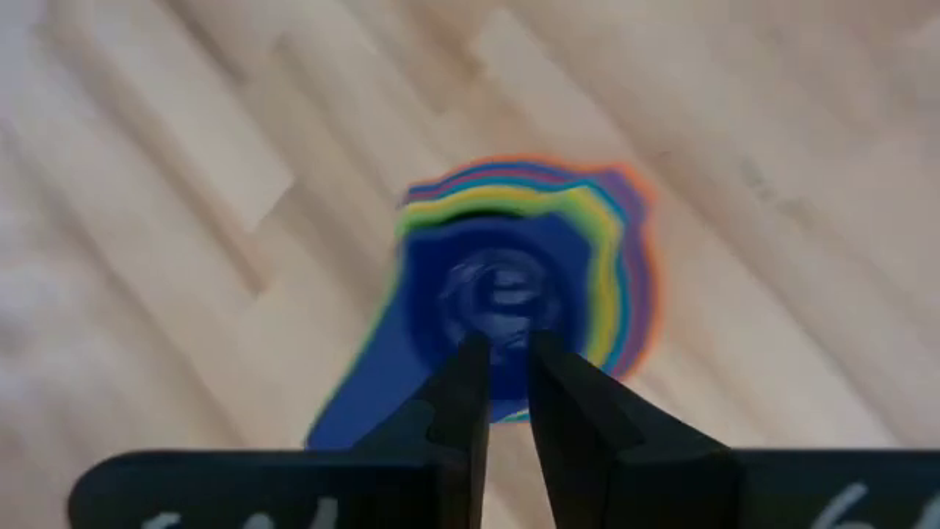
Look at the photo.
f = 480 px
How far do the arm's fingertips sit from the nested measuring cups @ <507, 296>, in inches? 1.0 in.
